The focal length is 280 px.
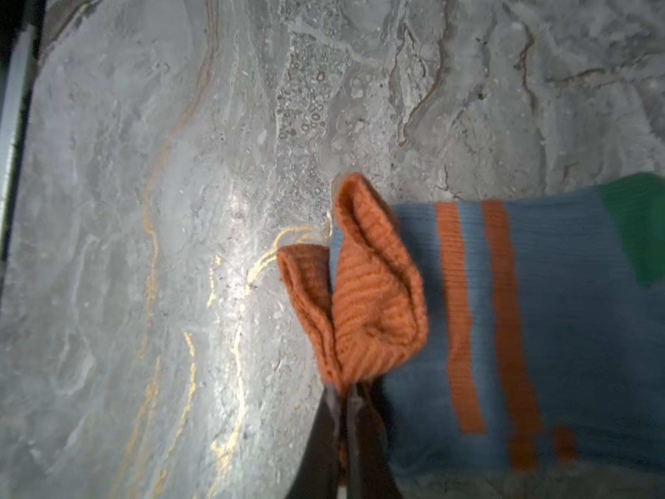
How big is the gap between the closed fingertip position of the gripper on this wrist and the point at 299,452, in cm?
4.2

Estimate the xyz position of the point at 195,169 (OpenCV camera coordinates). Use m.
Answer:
(-0.068, -0.037, 0.142)

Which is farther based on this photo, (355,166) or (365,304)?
(355,166)

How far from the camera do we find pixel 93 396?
131 millimetres

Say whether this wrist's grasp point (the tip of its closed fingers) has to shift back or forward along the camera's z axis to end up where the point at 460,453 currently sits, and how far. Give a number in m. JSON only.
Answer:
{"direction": "forward", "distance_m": 0.018}

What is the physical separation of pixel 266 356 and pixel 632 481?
153mm

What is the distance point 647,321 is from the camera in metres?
0.109

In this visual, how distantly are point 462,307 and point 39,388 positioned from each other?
0.636 feet

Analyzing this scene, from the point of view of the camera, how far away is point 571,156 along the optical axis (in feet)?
0.409

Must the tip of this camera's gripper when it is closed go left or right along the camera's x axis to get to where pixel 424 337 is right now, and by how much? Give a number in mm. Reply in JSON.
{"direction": "right", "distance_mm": 28}

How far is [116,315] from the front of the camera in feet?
0.444

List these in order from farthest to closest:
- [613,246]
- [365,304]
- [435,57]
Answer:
[435,57] > [613,246] > [365,304]

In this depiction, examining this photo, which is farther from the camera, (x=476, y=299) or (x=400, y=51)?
(x=400, y=51)

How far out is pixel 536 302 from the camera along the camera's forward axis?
115 mm

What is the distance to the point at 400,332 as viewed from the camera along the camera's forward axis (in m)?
0.091

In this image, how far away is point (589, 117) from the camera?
4.97 inches

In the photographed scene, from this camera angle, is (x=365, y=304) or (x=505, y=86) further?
(x=505, y=86)

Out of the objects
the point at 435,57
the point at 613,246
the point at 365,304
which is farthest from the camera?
the point at 435,57

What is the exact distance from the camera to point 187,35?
0.502 ft

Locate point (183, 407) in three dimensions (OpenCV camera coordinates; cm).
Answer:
(-6.5, 6.5, 12.7)

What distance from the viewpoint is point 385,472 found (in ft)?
0.199

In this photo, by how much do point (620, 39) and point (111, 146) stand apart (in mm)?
260

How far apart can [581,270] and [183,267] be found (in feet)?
0.582

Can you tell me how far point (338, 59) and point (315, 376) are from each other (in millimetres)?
145

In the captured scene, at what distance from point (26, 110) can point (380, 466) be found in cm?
23.1

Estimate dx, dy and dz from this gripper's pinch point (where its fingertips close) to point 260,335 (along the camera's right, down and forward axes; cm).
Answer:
(-3.4, -1.2, 3.2)

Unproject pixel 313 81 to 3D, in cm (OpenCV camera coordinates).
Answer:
(-0.9, -8.1, 14.2)
